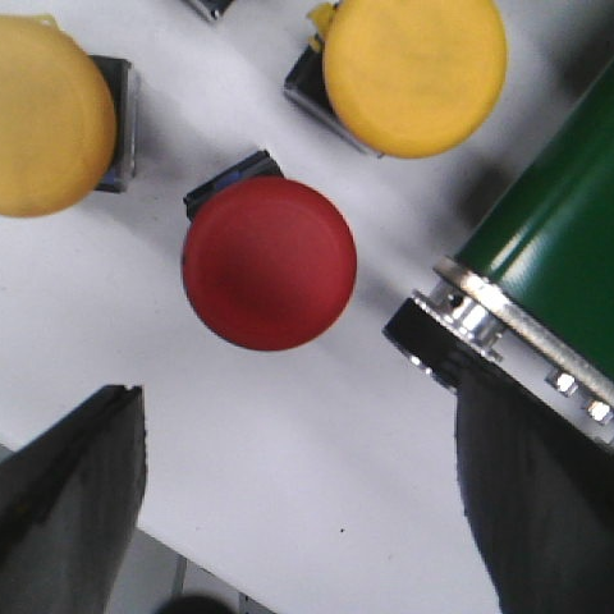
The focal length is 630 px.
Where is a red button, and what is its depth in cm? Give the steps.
Location: (267, 261)
Endpoints: (230, 341), (307, 186)
Size in the image = √((307 - 230)² + (341 - 186)²) = 173 px
Actual size ≈ 3.8 cm
Depth = focal length · actual size / size in the image = 630 · 3.8 / 173 = 13.8 cm
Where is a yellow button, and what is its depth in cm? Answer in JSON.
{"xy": [14, 115], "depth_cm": 12.2}
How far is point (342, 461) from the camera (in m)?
0.23
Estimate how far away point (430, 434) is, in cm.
23.3
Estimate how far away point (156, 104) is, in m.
0.20
